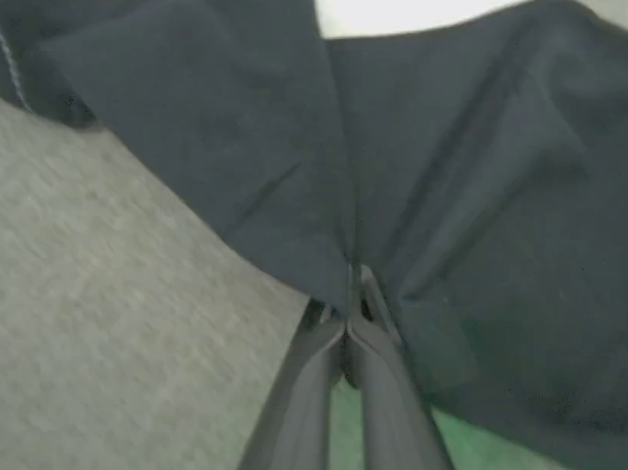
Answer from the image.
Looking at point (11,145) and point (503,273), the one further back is point (503,273).
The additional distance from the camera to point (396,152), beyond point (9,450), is 4.4 cm.
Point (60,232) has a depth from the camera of 10.2 cm.
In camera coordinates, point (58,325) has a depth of 9.7 cm.
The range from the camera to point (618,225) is 14.5 cm.
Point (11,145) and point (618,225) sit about 21.3 cm from each other.
